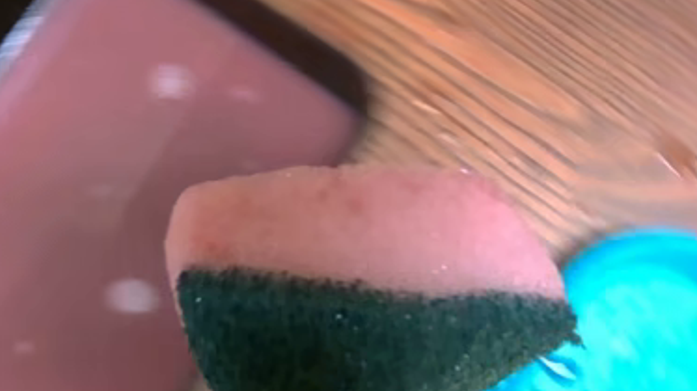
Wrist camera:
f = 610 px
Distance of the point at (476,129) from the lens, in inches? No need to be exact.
11 in.
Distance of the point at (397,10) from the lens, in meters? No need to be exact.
0.30 m.
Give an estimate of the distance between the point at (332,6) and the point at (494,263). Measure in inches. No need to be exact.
10 in.
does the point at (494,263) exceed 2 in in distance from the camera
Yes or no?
Yes.
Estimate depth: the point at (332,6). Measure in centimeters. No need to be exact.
30 cm.
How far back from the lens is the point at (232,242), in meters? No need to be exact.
0.07 m.
